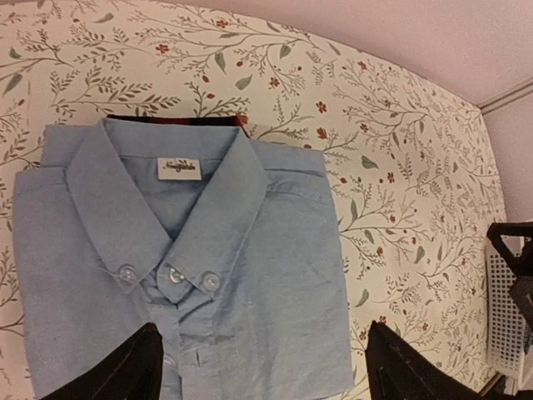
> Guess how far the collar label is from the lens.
about 0.207 m
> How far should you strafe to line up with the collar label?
0.064 m left
